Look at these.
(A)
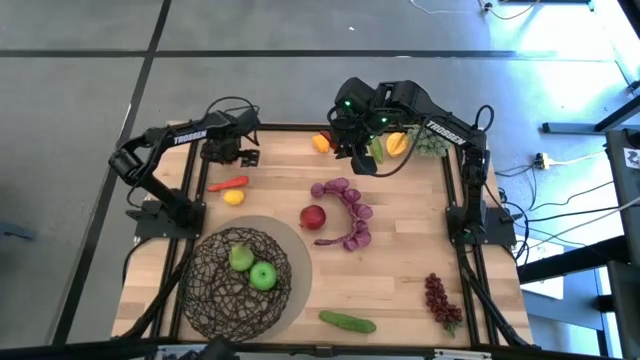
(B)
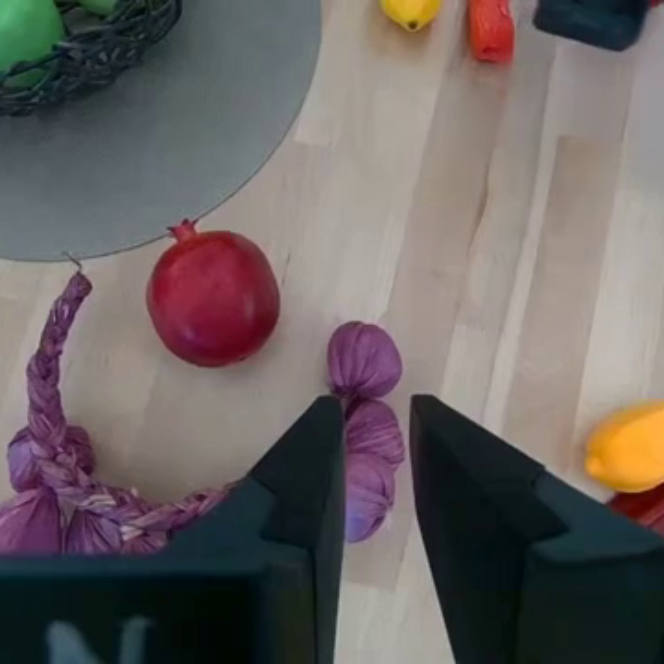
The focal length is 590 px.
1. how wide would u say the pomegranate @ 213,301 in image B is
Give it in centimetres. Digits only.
7.9
